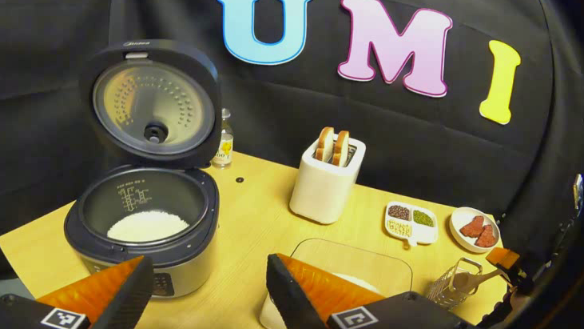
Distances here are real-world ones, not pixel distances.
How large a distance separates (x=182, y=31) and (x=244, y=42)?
26.7 cm

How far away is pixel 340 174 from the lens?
526 mm

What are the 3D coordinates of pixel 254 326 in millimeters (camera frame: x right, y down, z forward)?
(-32, 290, 328)

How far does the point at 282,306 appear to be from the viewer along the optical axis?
117mm

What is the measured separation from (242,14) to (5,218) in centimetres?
124.2

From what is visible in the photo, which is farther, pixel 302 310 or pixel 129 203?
pixel 129 203

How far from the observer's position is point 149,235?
15.11 inches

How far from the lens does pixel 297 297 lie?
10.4 centimetres

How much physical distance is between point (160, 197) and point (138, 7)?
37.26 inches

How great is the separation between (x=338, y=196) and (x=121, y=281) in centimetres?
49.5

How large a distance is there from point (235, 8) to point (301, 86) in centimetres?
37.9

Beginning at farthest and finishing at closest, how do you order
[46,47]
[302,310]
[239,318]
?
[46,47]
[239,318]
[302,310]

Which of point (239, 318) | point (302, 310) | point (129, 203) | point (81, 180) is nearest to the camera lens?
point (302, 310)

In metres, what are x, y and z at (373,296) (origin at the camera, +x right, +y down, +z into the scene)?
(0.043, 0.068, 0.100)

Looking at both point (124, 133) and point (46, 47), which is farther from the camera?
point (46, 47)

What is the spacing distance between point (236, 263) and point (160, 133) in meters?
0.306

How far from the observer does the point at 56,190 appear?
2.288 ft

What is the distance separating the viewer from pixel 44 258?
0.285 meters

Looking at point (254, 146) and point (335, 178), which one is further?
point (254, 146)

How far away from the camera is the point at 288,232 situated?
1.822 ft

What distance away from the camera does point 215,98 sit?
0.331m

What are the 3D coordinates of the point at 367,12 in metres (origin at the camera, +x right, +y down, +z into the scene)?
(0.269, -0.483, 0.614)

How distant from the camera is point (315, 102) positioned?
77.6cm
